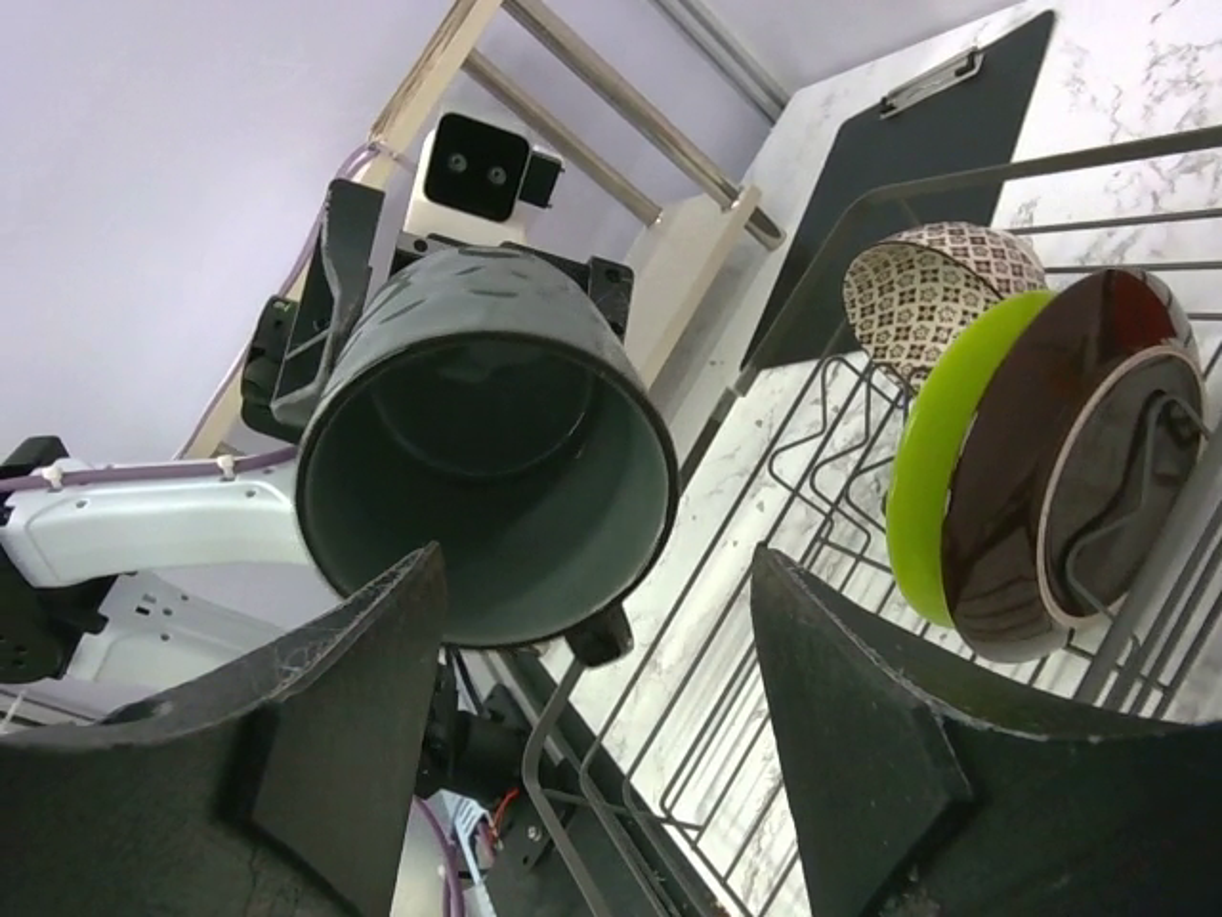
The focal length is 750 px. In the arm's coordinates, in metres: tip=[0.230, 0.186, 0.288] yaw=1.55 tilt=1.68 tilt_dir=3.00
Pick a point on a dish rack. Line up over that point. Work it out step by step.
Dish rack: pixel (707, 763)
Going straight down, the gripper lands at: (1171, 908)
Gap right in the picture ≈ -0.210 m
Gap up in the picture ≈ 0.140 m
Picture right, in the arm's axes = (cos(yaw), sin(yaw)) = (cos(1.55), sin(1.55)) = (0.021, 1.000)
Picture up, in the arm's axes = (-sin(yaw), cos(yaw)) = (-1.000, 0.021)
Move = gap right · picture right + gap up · picture up = -0.210 · (0.021, 1.000) + 0.140 · (-1.000, 0.021) = (-0.144, -0.207) m
New position = tip + move = (0.230, 0.186) + (-0.144, -0.207) = (0.086, -0.021) m
Length of the move = √((-0.144)² + (-0.207)²) = 0.252 m
Lined up to begin with (within 0.02 m)? 0.252 ≥ 0.02, so no
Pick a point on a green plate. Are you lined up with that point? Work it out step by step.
Green plate: pixel (944, 409)
Going straight down, the gripper lands at: (1171, 908)
Gap right in the picture ≈ 0.047 m (measured in the arm's xy plane; from this camera angle, the point appears left of the landing spot)
Gap up in the picture ≈ 0.123 m
Picture right, in the arm's axes = (cos(yaw), sin(yaw)) = (cos(1.55), sin(1.55)) = (0.021, 1.000)
Picture up, in the arm's axes = (-sin(yaw), cos(yaw)) = (-1.000, 0.021)
Move = gap right · picture right + gap up · picture up = 0.047 · (0.021, 1.000) + 0.123 · (-1.000, 0.021) = (-0.122, 0.050) m
New position = tip + move = (0.230, 0.186) + (-0.122, 0.050) = (0.108, 0.236) m
Length of the move = √((-0.122)² + 0.050²) = 0.132 m
Lined up (within 0.02 m)? 0.132 ≥ 0.02, so no
